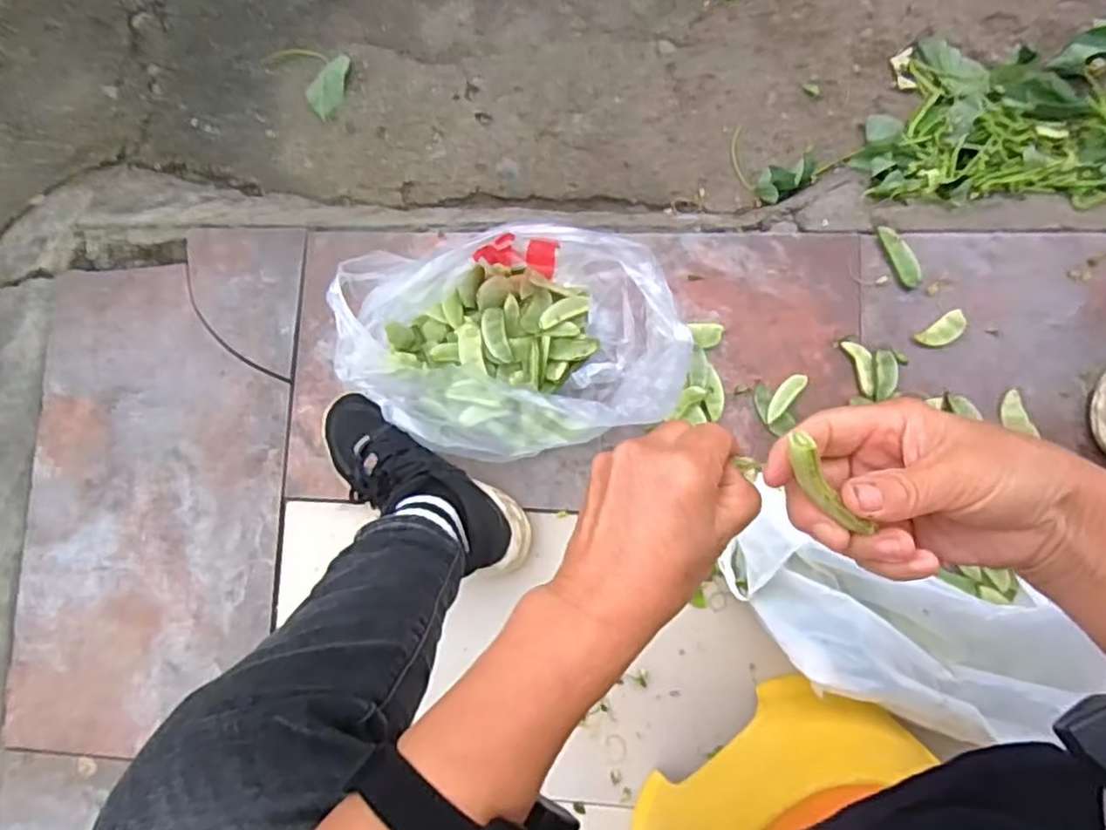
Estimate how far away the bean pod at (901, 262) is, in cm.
71.7
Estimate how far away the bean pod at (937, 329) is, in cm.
70.9
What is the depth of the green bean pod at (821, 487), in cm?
29.9
